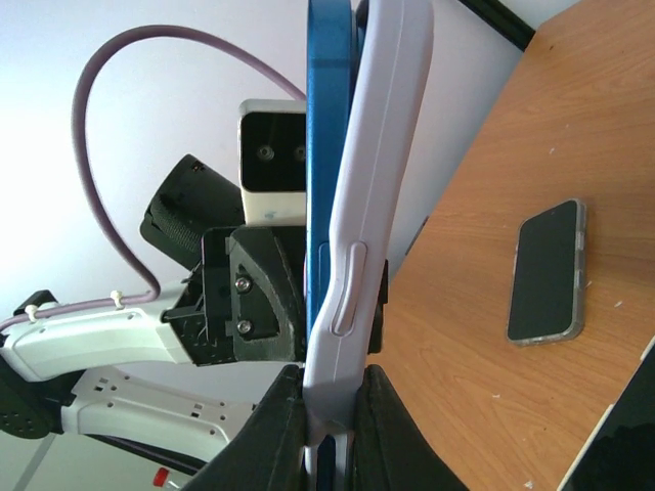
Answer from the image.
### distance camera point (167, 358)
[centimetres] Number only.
34.2

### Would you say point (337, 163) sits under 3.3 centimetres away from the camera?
no

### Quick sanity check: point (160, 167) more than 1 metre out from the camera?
no

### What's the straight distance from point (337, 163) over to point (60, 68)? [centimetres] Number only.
76.6

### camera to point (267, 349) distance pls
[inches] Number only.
6.7

